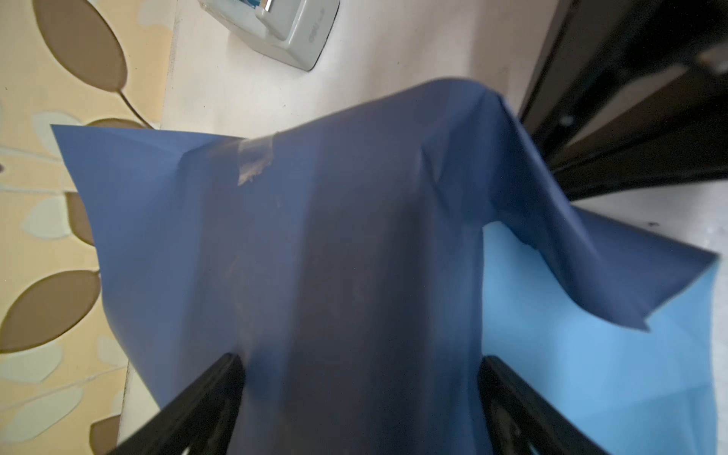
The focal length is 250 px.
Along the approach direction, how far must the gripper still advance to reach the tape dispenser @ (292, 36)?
about 14.6 cm

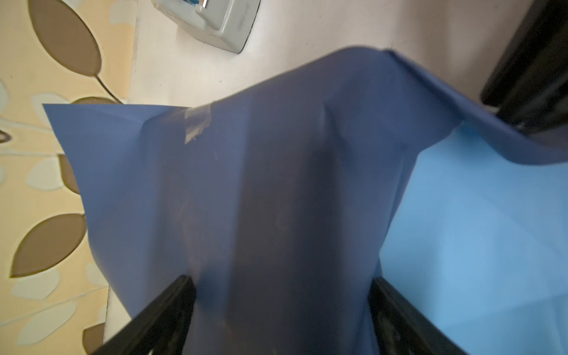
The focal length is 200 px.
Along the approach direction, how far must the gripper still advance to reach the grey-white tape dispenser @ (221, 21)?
about 14.6 cm

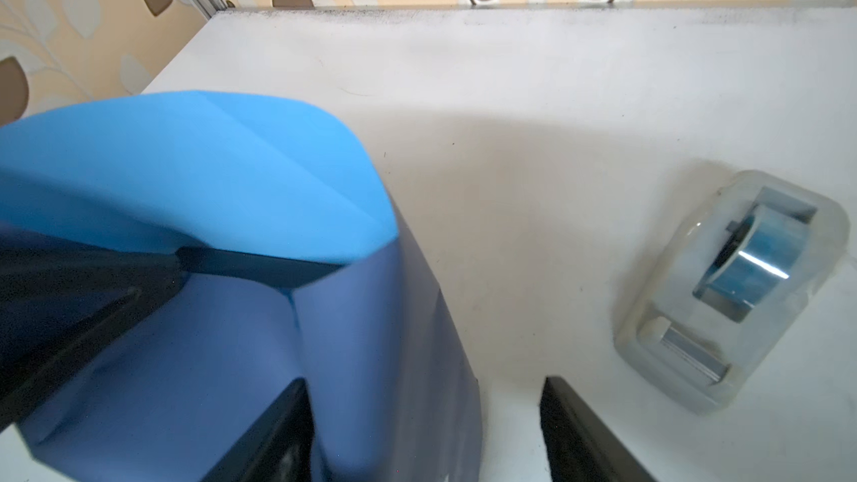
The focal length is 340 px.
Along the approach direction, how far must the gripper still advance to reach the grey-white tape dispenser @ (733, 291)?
about 6.5 cm

